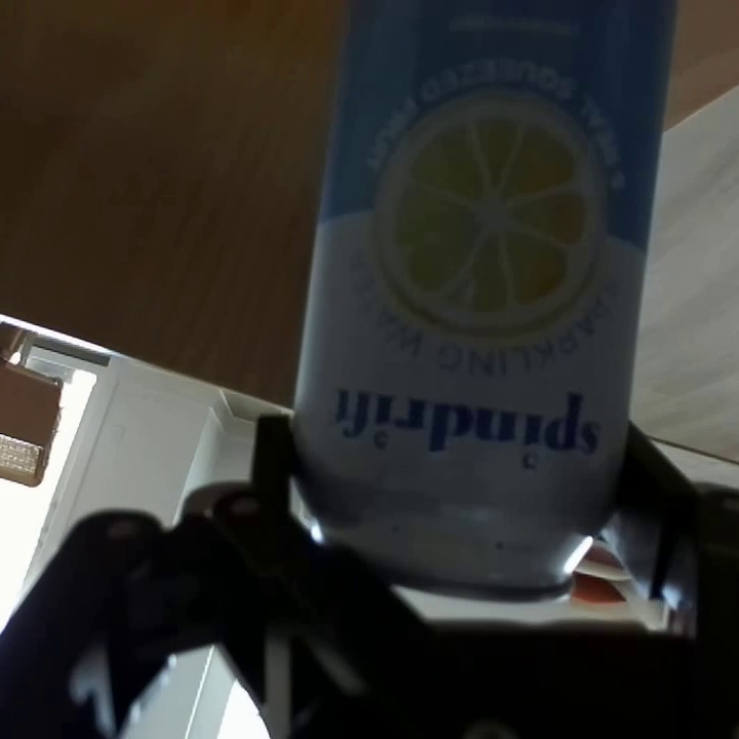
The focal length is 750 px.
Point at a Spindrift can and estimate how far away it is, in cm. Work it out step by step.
Position in the image: (463, 403)
Edges: (312, 267), (638, 305)
Size in pixels = sqrt((638 - 312)^2 + (305 - 267)^2) = 328 px
Real size ≈ 5.6 cm
Distance from the camera = focal length * real size / size in pixels = 750 * 5.6 / 328 = 12.8 cm
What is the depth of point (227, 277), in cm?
31.2
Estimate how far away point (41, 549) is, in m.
4.498
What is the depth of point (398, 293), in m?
0.126
